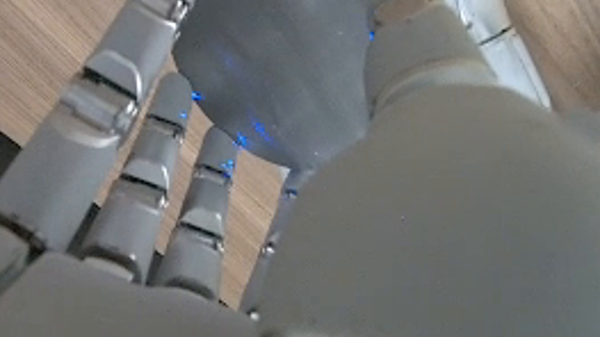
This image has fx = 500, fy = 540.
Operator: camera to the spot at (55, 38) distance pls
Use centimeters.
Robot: In camera coordinates, the spot at (55, 38) has a depth of 32.1 centimeters.
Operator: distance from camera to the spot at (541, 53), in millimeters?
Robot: The camera is separated from the spot at (541, 53) by 300 millimeters.
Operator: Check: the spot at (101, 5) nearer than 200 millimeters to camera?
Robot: no
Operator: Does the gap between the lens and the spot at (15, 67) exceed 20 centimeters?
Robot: yes
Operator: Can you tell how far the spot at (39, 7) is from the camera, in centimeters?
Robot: The spot at (39, 7) appears at a camera distance of 30.4 centimeters.
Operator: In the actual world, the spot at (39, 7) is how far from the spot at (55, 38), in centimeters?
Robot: The distance separating the spot at (39, 7) and the spot at (55, 38) is roughly 2.2 centimeters.
